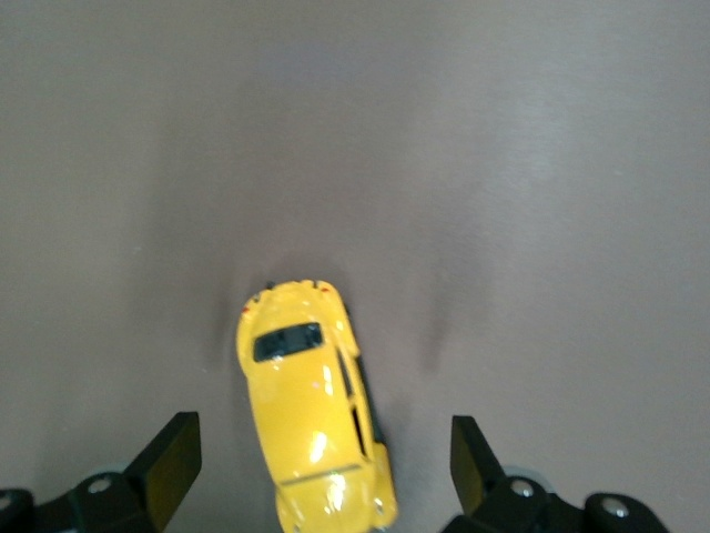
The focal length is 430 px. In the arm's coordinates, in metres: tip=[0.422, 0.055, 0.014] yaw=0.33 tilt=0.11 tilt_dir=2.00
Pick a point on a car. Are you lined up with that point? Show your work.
Car: pixel (305, 400)
Spot straight below the gripper: (329, 424)
Error right in the picture ≈ -0.009 m
Error up in the picture ≈ 0.011 m
Picture right, in the arm's axes = (cos(yaw), sin(yaw)) = (cos(0.33), sin(0.33)) = (0.946, 0.324)
Picture up, in the arm's axes = (-sin(yaw), cos(yaw)) = (-0.324, 0.946)
Move = error right × picture right + error up × picture up = -0.009 × (0.946, 0.324) + 0.011 × (-0.324, 0.946) = (-0.012, 0.007) m
Target = tip + move = (0.422, 0.055) + (-0.012, 0.007) = (0.410, 0.062) m
Length of the move = √((-0.012)² + 0.007²) = 0.014 m
Lined up (within 0.02 m)? 0.014 < 0.02, so yes
